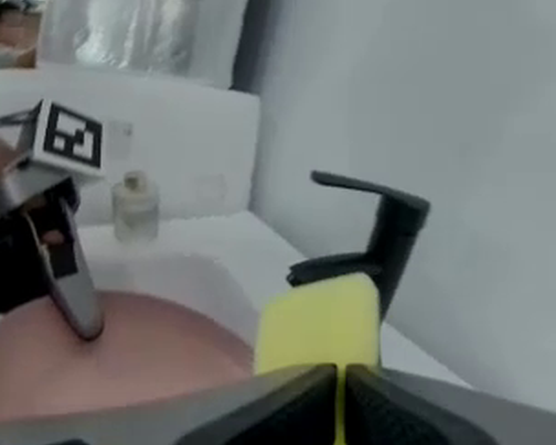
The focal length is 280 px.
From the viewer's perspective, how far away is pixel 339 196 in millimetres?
400

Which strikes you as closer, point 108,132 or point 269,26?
point 108,132

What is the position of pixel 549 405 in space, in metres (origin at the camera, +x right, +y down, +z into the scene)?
(0.259, 0.187, 0.158)

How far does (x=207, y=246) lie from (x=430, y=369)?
359 millimetres

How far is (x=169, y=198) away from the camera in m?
0.495

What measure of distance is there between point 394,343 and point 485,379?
114mm

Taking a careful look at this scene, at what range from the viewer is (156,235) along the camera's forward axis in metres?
0.428

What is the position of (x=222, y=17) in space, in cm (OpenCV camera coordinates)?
(-12.2, -39.0, 47.1)

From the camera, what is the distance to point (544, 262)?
179mm

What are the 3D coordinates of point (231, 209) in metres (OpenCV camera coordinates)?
(-0.094, -0.026, 0.559)

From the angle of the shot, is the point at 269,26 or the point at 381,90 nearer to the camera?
the point at 381,90

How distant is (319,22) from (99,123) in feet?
1.280

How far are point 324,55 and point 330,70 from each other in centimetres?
3.5

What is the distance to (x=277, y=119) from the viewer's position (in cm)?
51.6

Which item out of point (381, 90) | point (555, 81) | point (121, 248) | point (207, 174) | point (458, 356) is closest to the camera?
point (555, 81)

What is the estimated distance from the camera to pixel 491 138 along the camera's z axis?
21.8 centimetres

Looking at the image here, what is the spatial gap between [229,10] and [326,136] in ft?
1.087

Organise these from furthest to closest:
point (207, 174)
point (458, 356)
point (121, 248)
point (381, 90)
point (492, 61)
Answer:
1. point (207, 174)
2. point (121, 248)
3. point (381, 90)
4. point (458, 356)
5. point (492, 61)

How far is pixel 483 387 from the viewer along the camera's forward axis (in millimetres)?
221

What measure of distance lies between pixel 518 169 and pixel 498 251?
0.280ft

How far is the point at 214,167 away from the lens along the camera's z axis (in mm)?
520

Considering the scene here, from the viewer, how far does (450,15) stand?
237 mm
